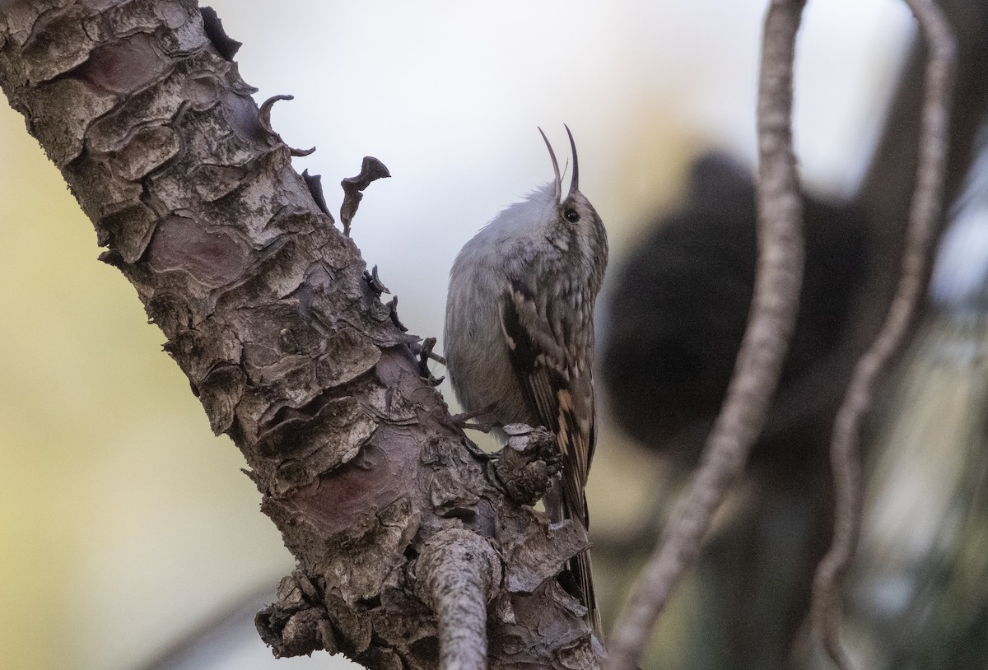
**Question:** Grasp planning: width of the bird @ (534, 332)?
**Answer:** 3.4 cm

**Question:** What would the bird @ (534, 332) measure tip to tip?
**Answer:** 12.0 cm

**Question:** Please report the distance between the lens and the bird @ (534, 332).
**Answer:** 30.5 cm

